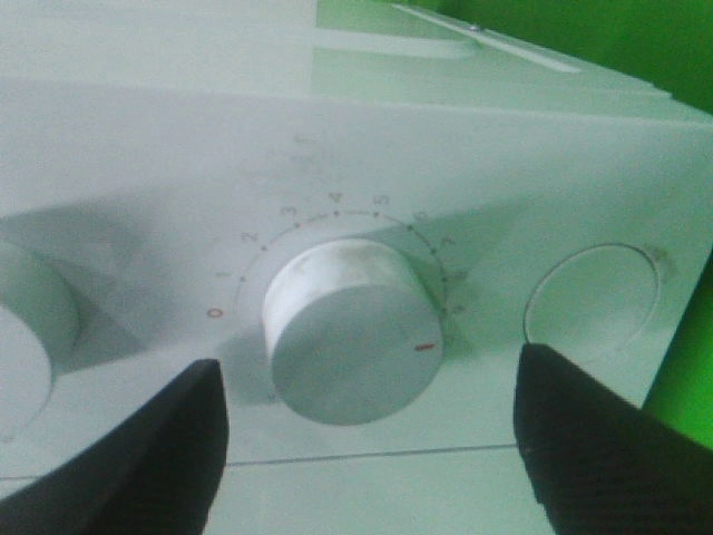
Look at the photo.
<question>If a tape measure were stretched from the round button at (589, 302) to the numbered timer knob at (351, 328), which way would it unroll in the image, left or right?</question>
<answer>left</answer>
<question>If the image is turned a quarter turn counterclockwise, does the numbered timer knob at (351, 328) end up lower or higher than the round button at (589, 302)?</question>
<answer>lower</answer>
